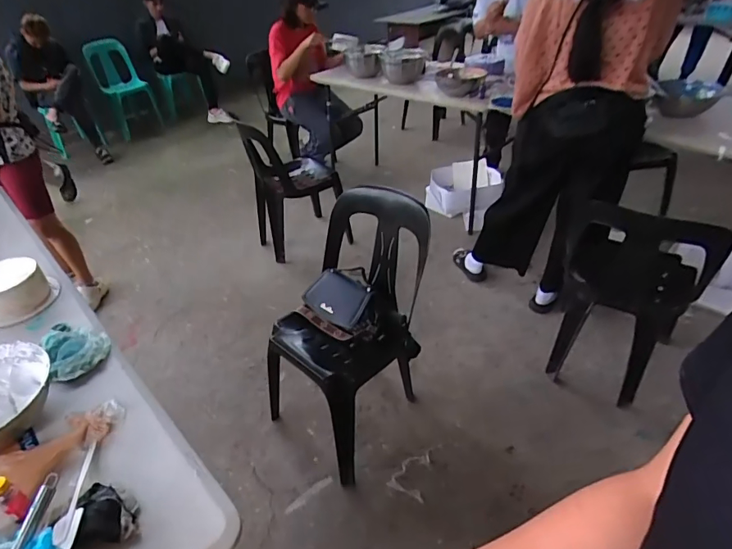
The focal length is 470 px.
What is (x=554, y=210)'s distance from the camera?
1754 millimetres

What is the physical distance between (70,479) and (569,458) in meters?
1.355

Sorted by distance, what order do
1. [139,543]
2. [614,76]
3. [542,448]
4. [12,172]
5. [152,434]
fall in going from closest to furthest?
[139,543] < [152,434] < [614,76] < [542,448] < [12,172]

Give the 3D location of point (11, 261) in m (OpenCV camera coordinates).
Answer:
(-0.840, -0.030, 1.047)

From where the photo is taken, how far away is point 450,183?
252.1 cm

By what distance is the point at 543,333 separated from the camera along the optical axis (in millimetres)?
1899

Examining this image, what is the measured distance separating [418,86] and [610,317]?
1.264 m

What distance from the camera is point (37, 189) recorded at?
6.651 ft

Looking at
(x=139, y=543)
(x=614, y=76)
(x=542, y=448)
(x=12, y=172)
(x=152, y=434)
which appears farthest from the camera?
(x=12, y=172)

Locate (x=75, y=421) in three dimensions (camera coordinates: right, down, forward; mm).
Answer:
(-502, 255, 772)

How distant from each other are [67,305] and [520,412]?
1.415 metres

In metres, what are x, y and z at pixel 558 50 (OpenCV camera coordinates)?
(0.540, -0.634, 1.373)

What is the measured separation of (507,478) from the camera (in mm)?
1425

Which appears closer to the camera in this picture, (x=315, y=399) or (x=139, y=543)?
(x=139, y=543)

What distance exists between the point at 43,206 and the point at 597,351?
93.80 inches

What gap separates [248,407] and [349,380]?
2.029ft

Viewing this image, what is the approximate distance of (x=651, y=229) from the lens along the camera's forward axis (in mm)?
1251

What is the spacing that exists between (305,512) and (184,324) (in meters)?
0.960

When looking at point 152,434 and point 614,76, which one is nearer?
point 152,434

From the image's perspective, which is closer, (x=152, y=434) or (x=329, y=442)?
(x=152, y=434)

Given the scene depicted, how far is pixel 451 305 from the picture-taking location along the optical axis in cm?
201.9

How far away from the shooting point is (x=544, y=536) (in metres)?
0.394

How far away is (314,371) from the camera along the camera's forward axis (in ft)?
4.319
